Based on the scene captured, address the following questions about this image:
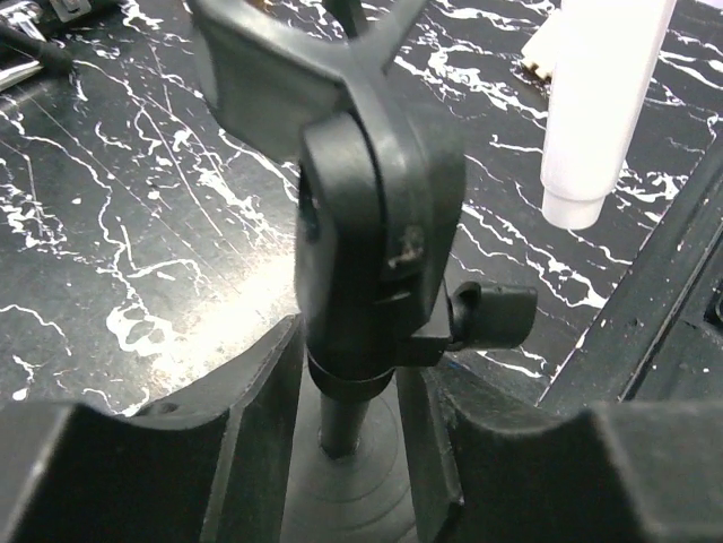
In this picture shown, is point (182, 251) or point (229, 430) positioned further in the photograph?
point (182, 251)

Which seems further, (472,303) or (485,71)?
(485,71)

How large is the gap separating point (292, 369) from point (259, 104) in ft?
0.249

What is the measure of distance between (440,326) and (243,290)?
0.613 feet

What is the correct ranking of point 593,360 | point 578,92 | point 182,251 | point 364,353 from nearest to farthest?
point 364,353 → point 578,92 → point 593,360 → point 182,251

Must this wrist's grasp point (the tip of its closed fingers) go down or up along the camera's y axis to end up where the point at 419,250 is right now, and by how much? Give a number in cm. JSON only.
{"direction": "up", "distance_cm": 2.2}

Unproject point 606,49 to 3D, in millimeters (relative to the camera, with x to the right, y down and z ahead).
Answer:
(81, -72, 139)

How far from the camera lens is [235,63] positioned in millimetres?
70

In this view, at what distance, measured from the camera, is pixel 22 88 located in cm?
34.0

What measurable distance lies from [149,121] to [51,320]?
16.2 centimetres

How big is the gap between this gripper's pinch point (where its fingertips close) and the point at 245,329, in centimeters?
10.8

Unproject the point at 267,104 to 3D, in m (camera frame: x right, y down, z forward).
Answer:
(-0.014, -0.029, 0.074)

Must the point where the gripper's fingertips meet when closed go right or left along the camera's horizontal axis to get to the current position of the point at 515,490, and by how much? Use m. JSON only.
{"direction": "right", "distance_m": 0.021}

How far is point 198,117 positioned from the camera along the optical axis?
1.073 feet

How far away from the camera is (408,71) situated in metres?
0.361

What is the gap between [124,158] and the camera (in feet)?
0.996

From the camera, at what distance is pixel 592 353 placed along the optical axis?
0.243 metres

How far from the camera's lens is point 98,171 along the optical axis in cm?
29.7

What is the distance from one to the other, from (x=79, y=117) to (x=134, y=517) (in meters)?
0.364

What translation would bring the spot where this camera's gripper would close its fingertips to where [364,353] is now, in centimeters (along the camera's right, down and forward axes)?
(0.4, -0.3, -6.5)

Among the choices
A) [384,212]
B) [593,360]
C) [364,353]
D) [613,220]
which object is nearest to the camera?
[384,212]

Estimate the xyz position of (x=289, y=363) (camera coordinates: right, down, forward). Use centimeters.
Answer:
(-1.7, 2.4, 12.1)

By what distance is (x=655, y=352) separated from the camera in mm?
245

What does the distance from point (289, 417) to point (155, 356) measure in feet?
0.457

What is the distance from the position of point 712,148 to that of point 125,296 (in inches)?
16.48

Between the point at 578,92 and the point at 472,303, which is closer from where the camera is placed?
the point at 472,303

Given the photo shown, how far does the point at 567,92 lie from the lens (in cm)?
15.7
